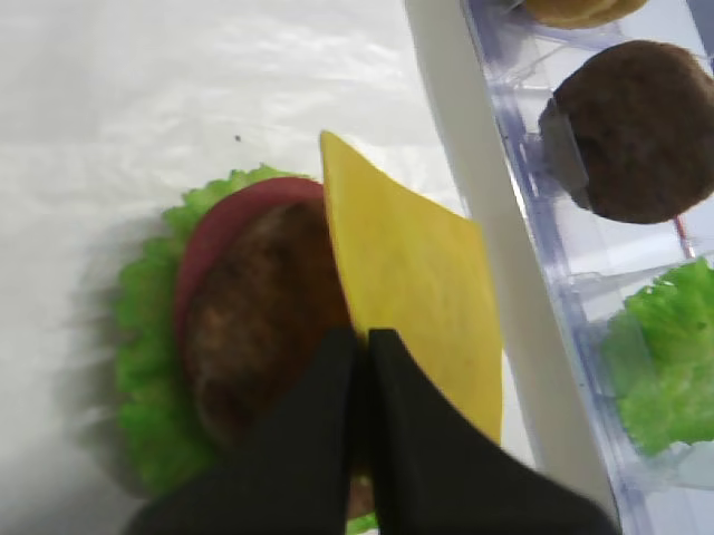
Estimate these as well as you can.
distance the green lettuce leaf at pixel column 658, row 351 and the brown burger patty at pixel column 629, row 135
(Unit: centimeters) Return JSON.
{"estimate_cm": 11.0}
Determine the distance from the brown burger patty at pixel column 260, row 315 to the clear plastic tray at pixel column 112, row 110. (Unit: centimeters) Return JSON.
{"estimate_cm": 8.8}
